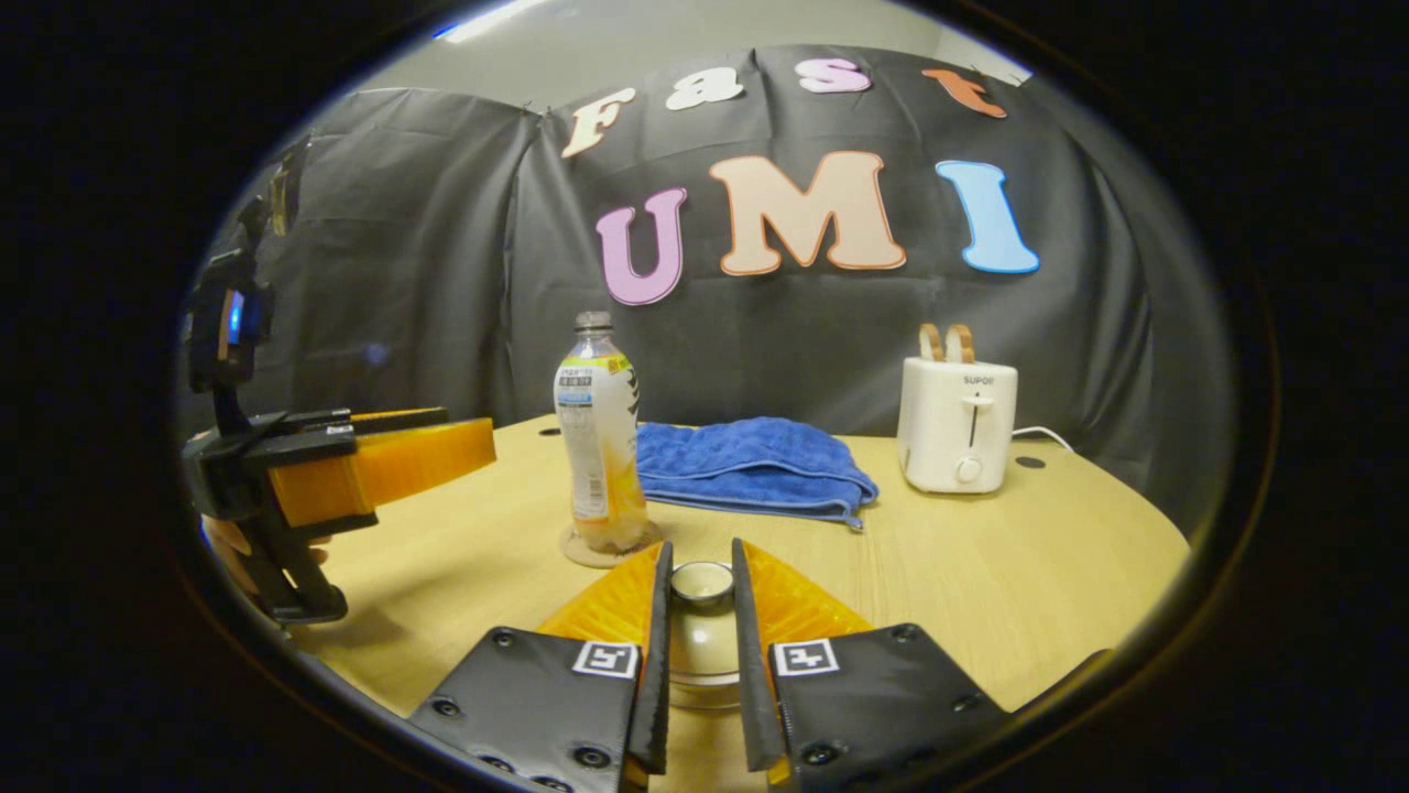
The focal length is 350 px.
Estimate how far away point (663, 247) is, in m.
0.744
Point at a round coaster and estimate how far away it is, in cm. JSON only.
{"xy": [589, 557], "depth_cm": 25.6}
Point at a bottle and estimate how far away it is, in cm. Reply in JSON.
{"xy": [594, 383], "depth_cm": 22.6}
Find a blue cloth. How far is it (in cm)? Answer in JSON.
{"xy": [765, 466], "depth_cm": 38.9}
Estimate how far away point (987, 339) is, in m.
0.491
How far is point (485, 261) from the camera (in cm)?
88.1
